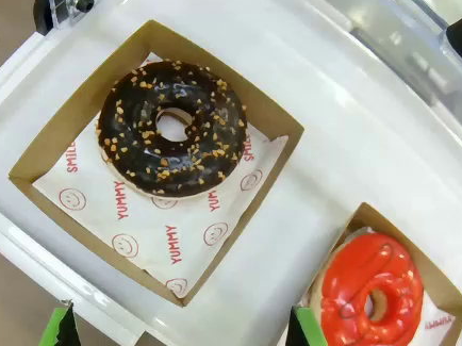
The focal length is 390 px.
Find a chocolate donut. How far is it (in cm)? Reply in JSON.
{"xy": [166, 168], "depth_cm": 21.9}
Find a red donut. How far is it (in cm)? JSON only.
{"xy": [372, 265], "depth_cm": 22.5}
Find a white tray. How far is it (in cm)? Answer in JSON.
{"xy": [377, 147], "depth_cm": 28.4}
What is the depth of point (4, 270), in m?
0.236
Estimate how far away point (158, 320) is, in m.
0.236
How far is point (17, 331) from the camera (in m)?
0.231
